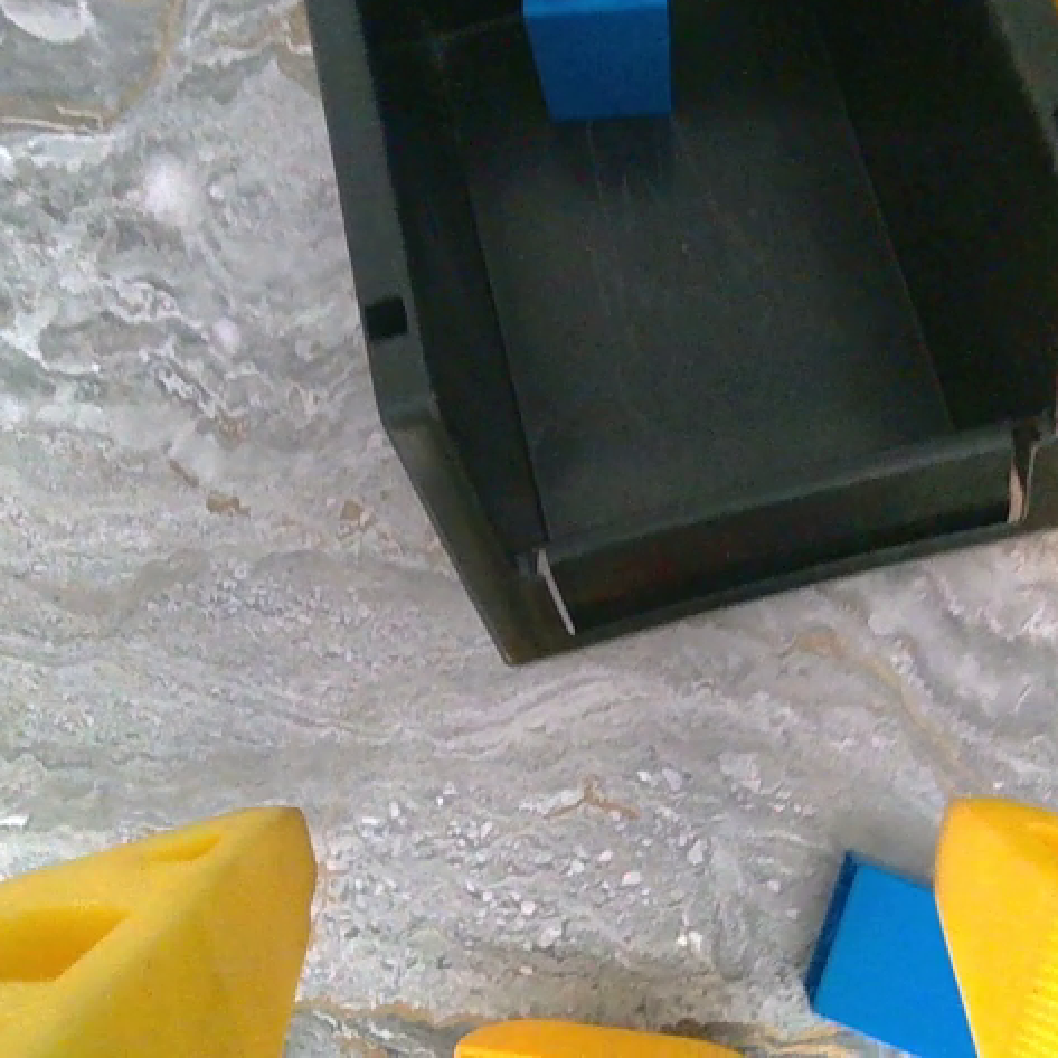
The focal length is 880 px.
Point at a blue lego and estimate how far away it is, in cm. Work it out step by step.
Position in the image: (598, 34)
Edge pixels: (533, 52), (669, 52)
Size in the image = 669 - 533 = 136 px
Physical size: about 3.2 cm
Depth = focal length * physical size / size in the image = 880 * 3.2 / 136 = 20.7 cm
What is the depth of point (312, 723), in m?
0.211
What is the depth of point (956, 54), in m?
0.157
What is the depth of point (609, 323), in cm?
21.6
